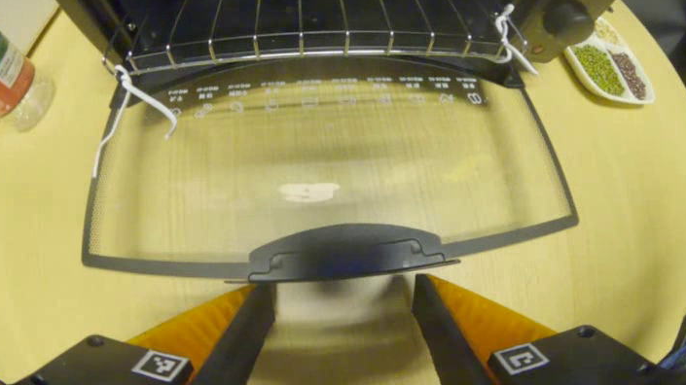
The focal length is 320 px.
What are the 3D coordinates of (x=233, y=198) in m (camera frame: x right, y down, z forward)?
(-0.064, 0.006, 0.175)

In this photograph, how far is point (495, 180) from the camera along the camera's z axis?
0.622 feet

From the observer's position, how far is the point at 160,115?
0.587ft

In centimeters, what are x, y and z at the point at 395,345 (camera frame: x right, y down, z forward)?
(3.1, 10.3, 16.0)

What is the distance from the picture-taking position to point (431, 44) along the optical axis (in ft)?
0.500

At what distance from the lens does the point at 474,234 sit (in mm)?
178

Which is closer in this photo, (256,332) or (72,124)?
(256,332)

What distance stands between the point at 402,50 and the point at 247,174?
123mm

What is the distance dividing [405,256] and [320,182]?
0.247ft

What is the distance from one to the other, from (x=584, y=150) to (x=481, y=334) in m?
0.208

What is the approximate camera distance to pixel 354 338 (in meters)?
0.161

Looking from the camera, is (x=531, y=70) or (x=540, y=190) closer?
(x=531, y=70)

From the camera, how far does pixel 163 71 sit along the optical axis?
0.150 m

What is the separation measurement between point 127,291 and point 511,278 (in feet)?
0.803

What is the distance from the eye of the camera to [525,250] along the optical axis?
0.592ft

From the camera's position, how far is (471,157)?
0.632ft

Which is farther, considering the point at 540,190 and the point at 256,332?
the point at 540,190

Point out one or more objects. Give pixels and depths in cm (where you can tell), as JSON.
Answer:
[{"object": "worktop", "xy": [616, 183]}, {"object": "door handle", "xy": [346, 251], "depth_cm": 12.9}]
